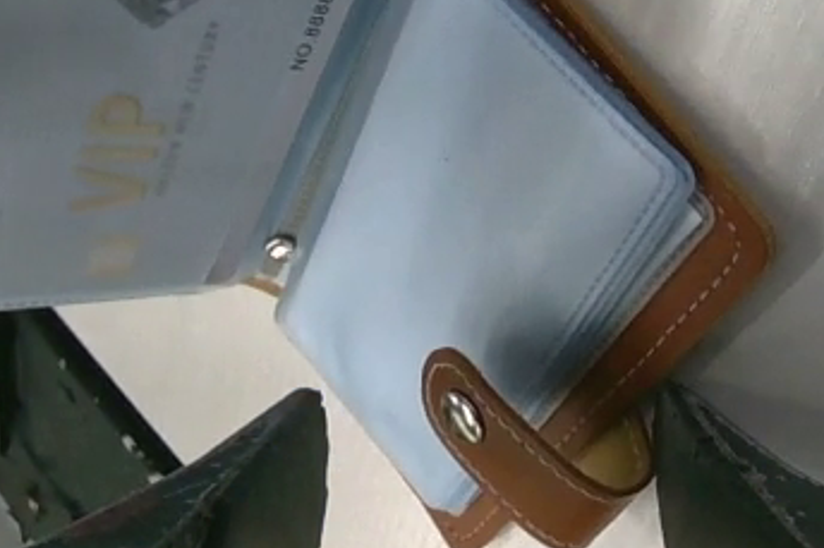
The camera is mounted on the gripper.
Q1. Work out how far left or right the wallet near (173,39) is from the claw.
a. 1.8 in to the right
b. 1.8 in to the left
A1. b

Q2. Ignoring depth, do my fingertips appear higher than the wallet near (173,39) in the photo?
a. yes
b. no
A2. b

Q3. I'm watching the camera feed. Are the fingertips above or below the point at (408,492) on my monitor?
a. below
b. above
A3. b

